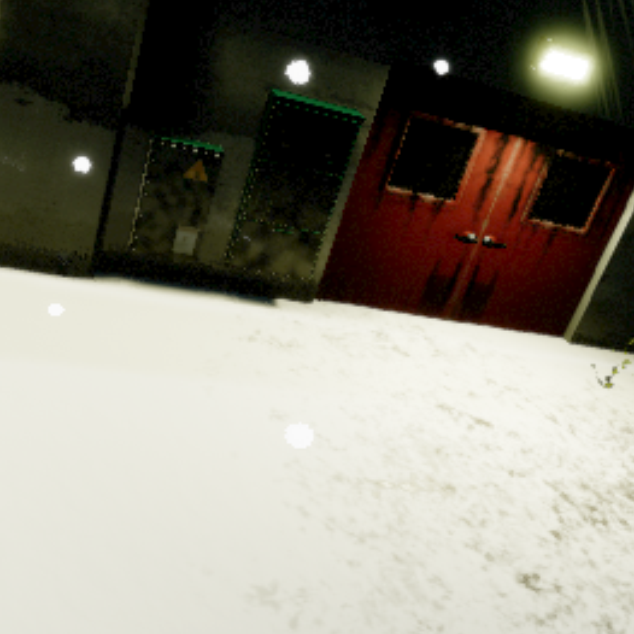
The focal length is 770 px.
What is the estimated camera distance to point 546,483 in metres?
5.75

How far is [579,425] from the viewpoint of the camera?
6.72 meters

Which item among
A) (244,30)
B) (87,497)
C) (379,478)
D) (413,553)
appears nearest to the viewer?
(87,497)

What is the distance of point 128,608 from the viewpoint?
12.2 feet

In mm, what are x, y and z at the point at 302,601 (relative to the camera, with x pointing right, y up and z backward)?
(-66, -1480, -4077)

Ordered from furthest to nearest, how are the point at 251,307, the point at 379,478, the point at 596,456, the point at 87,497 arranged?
the point at 251,307, the point at 596,456, the point at 379,478, the point at 87,497

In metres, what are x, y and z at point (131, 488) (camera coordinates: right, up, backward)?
(-1.04, -0.97, -4.45)

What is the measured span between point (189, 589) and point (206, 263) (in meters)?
3.47

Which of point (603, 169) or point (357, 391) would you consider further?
point (603, 169)

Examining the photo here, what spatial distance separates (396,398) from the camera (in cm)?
621

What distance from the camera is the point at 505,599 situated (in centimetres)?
452

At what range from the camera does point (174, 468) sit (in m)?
4.70

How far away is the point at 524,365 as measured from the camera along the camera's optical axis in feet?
24.7

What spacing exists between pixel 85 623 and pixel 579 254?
6.11 metres

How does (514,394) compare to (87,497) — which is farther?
(514,394)

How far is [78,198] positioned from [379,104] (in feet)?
8.64

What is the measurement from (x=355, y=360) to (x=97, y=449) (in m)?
2.56

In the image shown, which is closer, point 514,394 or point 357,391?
point 357,391

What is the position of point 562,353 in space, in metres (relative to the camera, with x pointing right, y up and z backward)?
(2.62, -0.38, -8.08)

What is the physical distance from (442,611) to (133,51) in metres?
4.33

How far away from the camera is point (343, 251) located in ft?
23.8

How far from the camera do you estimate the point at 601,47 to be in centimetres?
671

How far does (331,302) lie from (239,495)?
3155 mm
